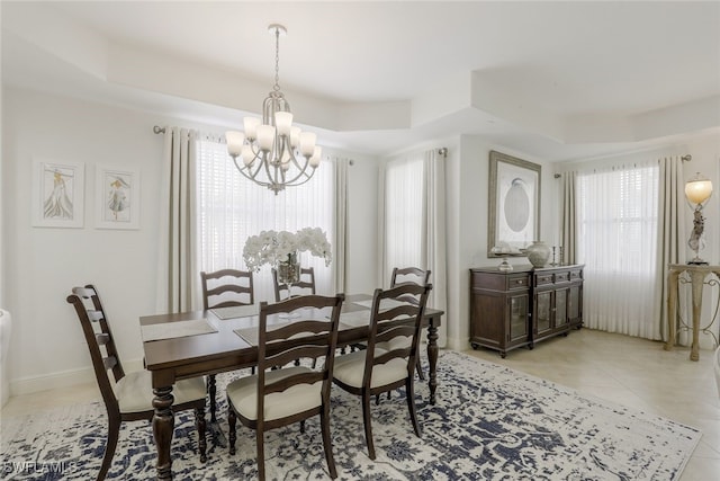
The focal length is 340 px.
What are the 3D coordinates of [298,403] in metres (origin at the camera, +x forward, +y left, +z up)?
(1.84, 0.33, -0.88)

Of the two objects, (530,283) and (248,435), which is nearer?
(248,435)

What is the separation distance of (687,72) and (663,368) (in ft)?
9.70

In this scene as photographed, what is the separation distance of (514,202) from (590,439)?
321 centimetres

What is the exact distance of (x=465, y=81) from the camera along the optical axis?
10.9ft

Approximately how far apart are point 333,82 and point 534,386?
350 centimetres

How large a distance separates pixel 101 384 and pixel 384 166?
4.21m

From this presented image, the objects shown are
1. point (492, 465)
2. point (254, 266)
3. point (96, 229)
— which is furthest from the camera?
point (96, 229)

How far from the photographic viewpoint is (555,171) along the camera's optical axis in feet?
18.2

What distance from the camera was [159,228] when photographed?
3.48m

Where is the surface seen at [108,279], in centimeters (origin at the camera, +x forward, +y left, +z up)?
(326, 241, -38)

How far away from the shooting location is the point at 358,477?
1878 mm

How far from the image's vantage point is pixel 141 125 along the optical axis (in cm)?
341

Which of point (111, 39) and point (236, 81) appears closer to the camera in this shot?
point (111, 39)

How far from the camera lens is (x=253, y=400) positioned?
1.82m

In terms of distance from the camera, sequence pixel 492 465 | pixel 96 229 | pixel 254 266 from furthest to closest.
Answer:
pixel 96 229 → pixel 254 266 → pixel 492 465

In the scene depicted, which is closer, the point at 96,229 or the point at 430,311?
the point at 430,311

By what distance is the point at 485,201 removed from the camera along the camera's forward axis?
4367mm

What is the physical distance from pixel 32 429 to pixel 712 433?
4.67m

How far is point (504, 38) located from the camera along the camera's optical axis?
2.74 m

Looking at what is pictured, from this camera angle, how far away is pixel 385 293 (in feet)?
6.68

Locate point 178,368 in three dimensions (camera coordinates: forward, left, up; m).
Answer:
(1.64, 0.88, -0.62)

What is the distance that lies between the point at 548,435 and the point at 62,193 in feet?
14.3
